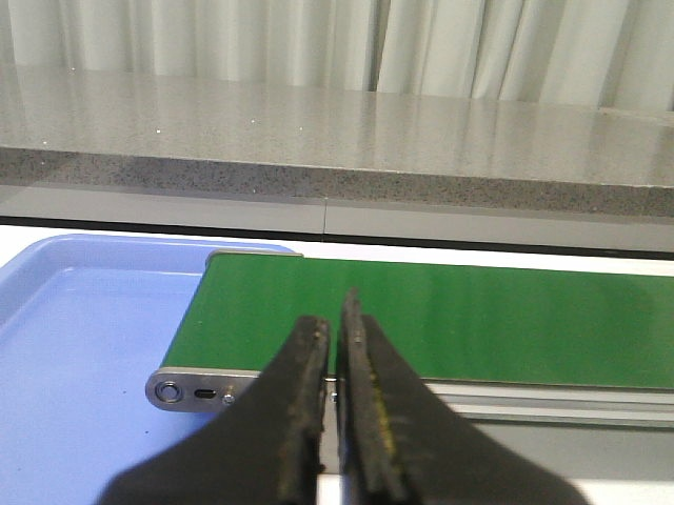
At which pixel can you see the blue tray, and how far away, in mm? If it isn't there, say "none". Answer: <74, 348>, 411 millimetres
